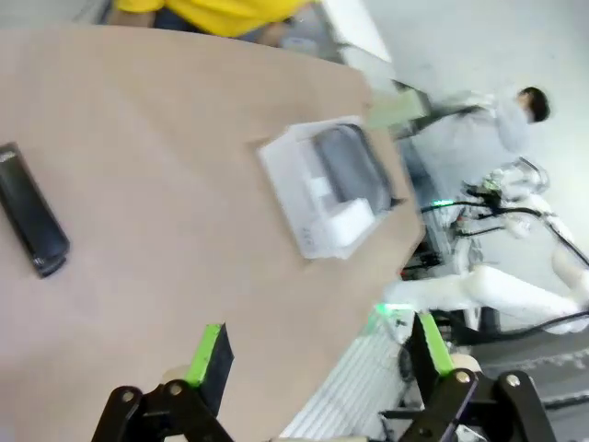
Are the camera and point 266,250 more than 230 millimetres apart?
Answer: Yes.
Measured from the camera, is point 380,143 farther than point 68,385?
Answer: Yes.
Which of point 383,215 and point 107,159 is at the greater distance from the camera? Answer in a sentence.
Answer: Seen from the camera, of point 383,215 and point 107,159 the further one is point 383,215.
distance camera point 97,323
Tell me briefly.
Answer: The picture puts point 97,323 at a depth of 273 millimetres.
depth of point 188,227
Tell me briefly.
Answer: The picture puts point 188,227 at a depth of 385 millimetres.
How long would a straight line from point 380,143 to point 68,385 be? Tell me briefly.
Answer: Going straight from point 380,143 to point 68,385 covers 983 millimetres.
